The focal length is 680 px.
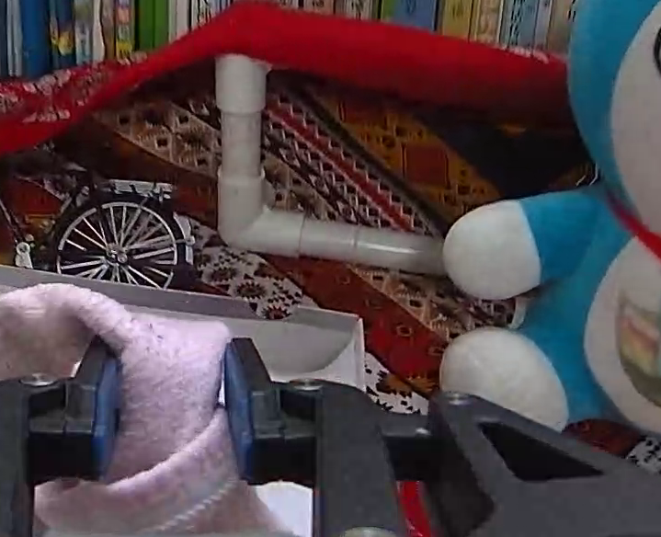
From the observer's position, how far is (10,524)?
5.9 cm

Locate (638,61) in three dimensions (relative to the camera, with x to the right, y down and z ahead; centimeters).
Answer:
(10.3, -6.2, 19.9)

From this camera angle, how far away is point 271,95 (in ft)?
1.153

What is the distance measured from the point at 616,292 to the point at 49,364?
203 millimetres

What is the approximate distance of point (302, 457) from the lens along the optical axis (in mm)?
99

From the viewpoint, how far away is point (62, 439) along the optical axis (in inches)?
3.49

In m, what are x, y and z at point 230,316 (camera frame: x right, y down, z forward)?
(-0.042, 0.020, 0.286)

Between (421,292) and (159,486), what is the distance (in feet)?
0.832

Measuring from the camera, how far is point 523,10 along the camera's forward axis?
35.7cm

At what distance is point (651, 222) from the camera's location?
0.230 m

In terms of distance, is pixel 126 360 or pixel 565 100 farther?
pixel 565 100

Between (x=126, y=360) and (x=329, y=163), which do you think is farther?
(x=329, y=163)

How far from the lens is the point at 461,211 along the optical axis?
377mm

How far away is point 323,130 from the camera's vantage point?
364mm

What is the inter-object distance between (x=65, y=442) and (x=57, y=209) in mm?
276

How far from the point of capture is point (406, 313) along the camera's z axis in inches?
13.53

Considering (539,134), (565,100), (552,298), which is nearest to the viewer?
(552,298)

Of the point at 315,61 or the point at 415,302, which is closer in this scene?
the point at 315,61

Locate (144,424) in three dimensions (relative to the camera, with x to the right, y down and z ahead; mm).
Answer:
(-33, 29, 120)

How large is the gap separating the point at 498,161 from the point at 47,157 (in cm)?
24.8

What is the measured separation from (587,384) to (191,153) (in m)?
0.246

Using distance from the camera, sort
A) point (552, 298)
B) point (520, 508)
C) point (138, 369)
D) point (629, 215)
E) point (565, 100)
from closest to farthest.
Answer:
point (520, 508) < point (138, 369) < point (629, 215) < point (552, 298) < point (565, 100)

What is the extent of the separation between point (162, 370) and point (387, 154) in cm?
26.5
